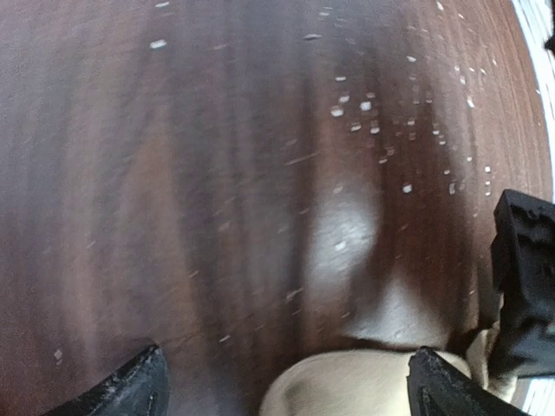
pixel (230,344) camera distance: 102 millimetres
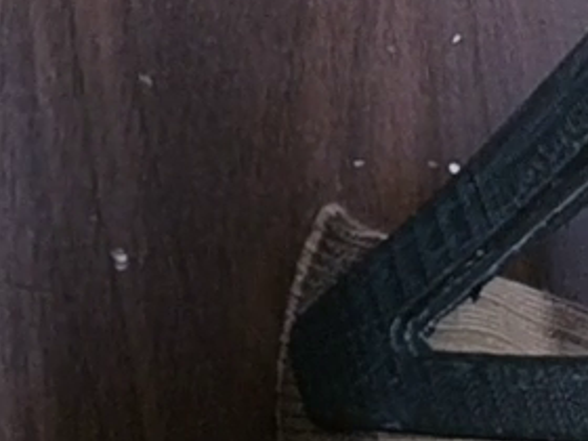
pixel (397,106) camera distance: 128 millimetres
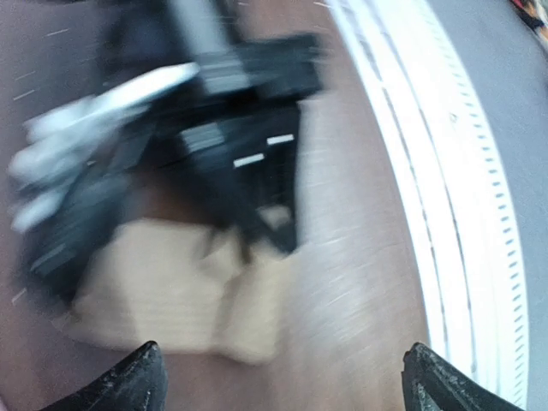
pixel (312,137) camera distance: 192 millimetres
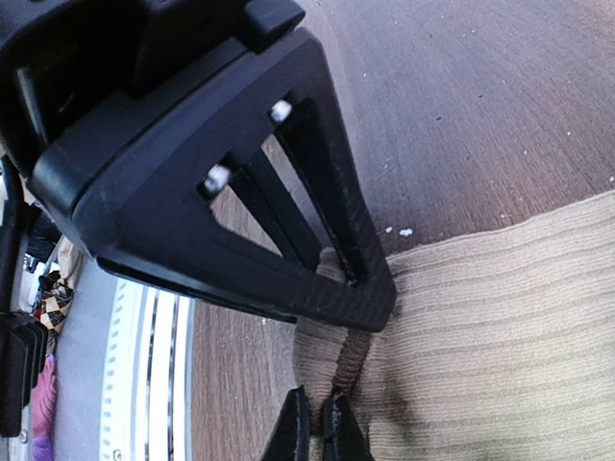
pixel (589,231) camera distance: 67 millimetres
